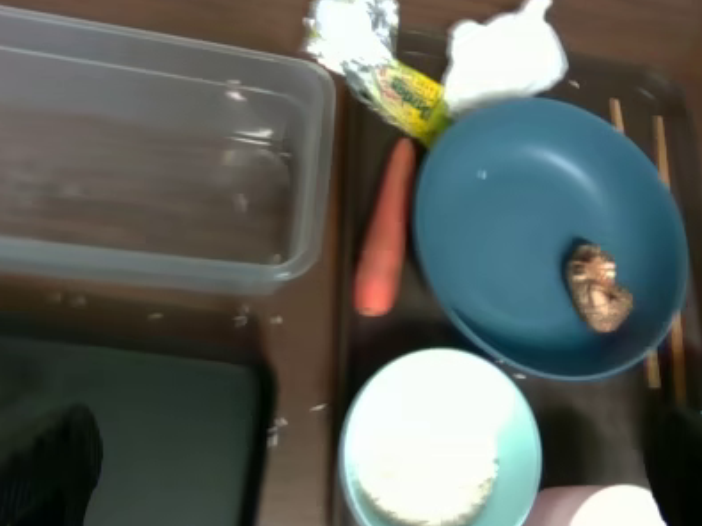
> Which is closest to the gripper fingers — the carrot or the white tissue?
the carrot
